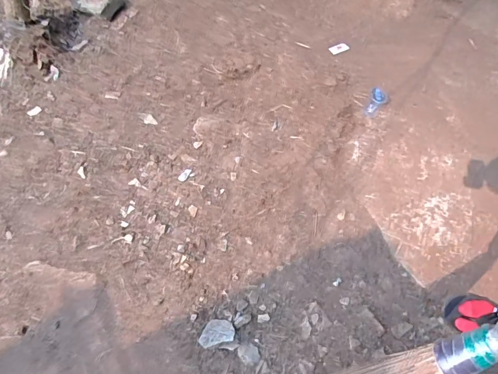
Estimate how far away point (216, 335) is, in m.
0.964
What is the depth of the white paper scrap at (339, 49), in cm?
151.1
